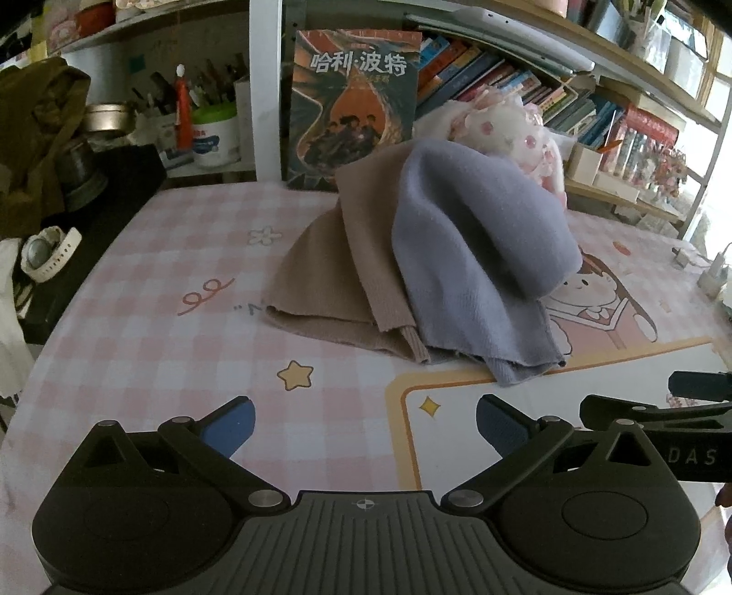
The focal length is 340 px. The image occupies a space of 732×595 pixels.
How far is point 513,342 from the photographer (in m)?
0.256

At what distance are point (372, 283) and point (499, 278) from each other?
0.112 m

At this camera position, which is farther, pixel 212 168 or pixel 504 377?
pixel 212 168

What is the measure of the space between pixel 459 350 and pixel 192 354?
0.203 meters

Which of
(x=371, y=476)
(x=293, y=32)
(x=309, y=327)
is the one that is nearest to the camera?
(x=371, y=476)

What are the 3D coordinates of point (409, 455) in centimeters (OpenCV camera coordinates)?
(2.6, 8.7, 20.0)

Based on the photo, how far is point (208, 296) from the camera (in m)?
0.283

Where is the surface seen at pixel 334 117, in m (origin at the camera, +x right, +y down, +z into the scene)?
(-0.042, -0.254, 0.384)

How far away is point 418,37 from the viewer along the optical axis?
1.035ft

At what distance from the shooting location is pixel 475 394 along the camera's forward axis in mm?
235

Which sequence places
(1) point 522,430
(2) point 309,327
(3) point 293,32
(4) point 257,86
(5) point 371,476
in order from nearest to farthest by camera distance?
(1) point 522,430
(5) point 371,476
(2) point 309,327
(4) point 257,86
(3) point 293,32

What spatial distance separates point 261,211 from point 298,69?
0.198 meters

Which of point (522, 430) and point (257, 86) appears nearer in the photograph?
point (522, 430)

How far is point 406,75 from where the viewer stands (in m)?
0.344

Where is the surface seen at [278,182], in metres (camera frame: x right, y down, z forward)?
(-0.127, -0.191, 0.454)

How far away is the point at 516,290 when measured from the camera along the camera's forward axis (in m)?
0.287

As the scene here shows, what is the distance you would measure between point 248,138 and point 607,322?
0.553m

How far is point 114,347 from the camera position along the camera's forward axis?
23.2 cm

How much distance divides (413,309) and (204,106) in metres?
0.528

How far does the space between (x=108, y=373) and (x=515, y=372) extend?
324 millimetres

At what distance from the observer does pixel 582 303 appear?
322 mm

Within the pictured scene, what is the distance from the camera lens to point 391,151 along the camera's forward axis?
26.6cm

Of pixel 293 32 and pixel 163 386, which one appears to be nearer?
pixel 163 386
